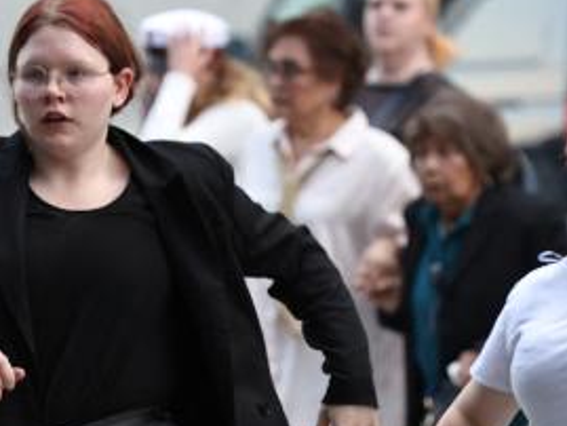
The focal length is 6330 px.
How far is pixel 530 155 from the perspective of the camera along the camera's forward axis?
30.0m

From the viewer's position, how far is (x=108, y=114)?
10.7m

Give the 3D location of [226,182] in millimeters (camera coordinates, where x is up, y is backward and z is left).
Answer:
(53, -10892, 98)

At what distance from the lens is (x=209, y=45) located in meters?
16.8

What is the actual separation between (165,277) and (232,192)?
36 centimetres

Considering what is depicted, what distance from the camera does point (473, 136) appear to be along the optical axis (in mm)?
15128

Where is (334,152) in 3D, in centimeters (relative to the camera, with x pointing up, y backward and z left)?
(15, -1573, -13)

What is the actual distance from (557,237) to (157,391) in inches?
192

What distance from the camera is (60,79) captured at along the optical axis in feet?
34.6

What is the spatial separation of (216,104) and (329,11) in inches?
40.6

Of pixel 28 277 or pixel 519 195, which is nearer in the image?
pixel 28 277

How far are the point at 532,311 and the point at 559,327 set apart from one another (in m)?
0.22

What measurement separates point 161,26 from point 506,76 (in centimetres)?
1383

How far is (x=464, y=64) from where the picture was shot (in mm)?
30745

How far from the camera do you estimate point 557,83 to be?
98.6 feet

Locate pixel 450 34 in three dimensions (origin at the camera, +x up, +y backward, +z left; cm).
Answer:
(87, -3095, -81)

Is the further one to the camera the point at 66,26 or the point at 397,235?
the point at 397,235

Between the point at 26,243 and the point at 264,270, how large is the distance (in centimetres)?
73

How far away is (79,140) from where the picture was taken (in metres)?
10.6

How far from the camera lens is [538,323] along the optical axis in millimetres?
10191

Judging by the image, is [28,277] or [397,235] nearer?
[28,277]
